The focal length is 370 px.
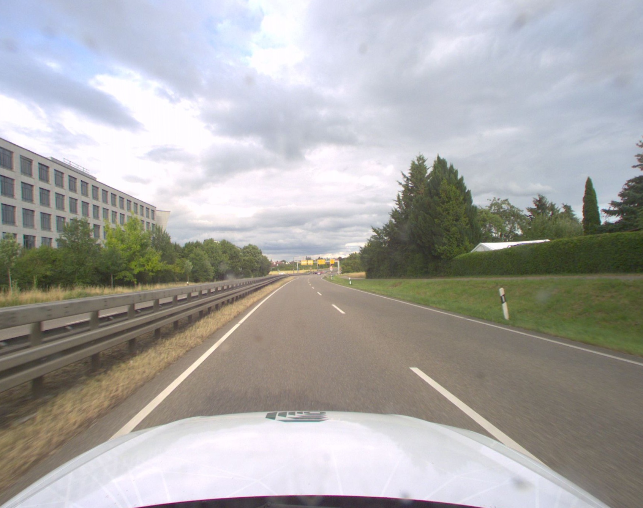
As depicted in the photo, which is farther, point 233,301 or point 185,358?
point 233,301

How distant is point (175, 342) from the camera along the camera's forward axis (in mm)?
7533

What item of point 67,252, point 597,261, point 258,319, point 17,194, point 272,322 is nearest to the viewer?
point 272,322

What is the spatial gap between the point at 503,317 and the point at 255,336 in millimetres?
7835

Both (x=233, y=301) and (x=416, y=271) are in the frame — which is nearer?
(x=233, y=301)

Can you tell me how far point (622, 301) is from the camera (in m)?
12.4

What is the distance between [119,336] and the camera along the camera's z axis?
216 inches

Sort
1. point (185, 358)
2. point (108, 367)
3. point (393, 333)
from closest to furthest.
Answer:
point (108, 367) < point (185, 358) < point (393, 333)

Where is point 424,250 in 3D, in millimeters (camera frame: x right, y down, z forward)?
(10923, -285, 41162)

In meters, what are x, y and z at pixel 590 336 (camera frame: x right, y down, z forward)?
(5.54, 1.71, 8.12)

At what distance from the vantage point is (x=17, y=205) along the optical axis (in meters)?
44.0

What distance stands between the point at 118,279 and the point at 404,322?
48.4m

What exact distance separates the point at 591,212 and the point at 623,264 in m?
18.5

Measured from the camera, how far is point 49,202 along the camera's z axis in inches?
1982

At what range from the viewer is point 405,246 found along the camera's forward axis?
50326 mm

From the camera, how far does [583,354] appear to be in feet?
22.4

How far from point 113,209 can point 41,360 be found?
7622 centimetres

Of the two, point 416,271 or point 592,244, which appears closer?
point 592,244

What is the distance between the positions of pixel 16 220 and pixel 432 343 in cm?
5475

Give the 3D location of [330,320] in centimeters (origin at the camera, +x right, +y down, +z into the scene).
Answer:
(24, 209, 1164)

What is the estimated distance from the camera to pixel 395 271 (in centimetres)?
5412

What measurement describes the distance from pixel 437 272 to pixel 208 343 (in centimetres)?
3496

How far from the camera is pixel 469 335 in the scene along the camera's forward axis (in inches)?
345
